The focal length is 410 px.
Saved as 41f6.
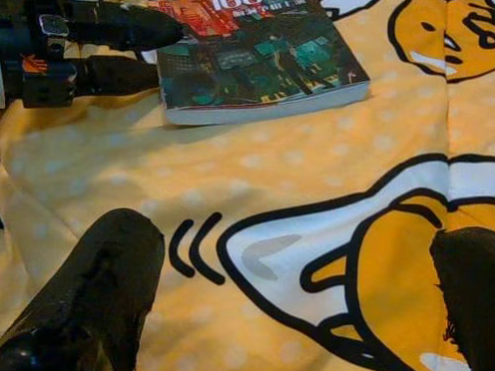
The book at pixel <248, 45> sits 31.9 centimeters from the camera.
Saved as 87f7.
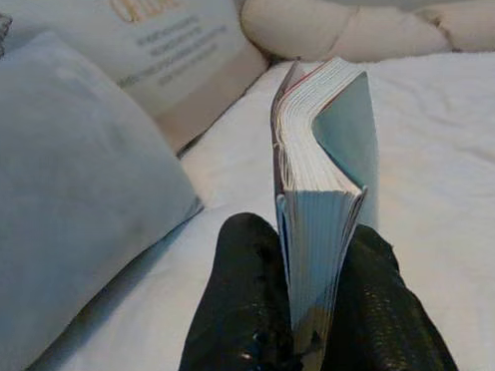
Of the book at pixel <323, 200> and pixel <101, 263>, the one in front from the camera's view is the book at pixel <323, 200>.
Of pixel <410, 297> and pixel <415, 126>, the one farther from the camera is pixel <415, 126>.
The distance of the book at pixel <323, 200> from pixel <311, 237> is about 0.6 centimeters.
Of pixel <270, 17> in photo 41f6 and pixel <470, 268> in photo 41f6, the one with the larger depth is pixel <270, 17> in photo 41f6.
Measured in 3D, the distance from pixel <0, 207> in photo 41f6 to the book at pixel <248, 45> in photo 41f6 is 21.9 centimeters.
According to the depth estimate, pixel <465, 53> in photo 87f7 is 91.4 centimeters from the camera.
